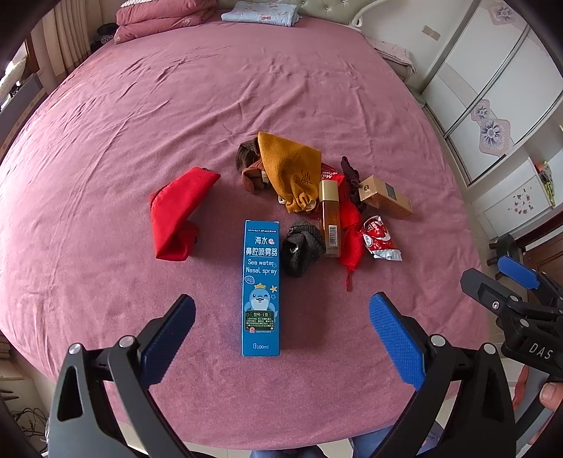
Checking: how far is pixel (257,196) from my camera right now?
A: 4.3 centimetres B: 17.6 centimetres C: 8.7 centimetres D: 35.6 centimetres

D: 35.6 centimetres

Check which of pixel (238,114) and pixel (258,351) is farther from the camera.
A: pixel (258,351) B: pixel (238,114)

B: pixel (238,114)

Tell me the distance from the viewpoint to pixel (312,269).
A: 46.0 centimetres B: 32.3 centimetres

B: 32.3 centimetres

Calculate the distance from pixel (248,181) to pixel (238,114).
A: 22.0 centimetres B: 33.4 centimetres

A: 22.0 centimetres

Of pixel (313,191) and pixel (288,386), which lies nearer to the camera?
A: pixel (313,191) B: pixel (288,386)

B: pixel (288,386)

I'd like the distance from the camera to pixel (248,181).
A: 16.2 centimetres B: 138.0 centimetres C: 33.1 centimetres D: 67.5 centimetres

C: 33.1 centimetres

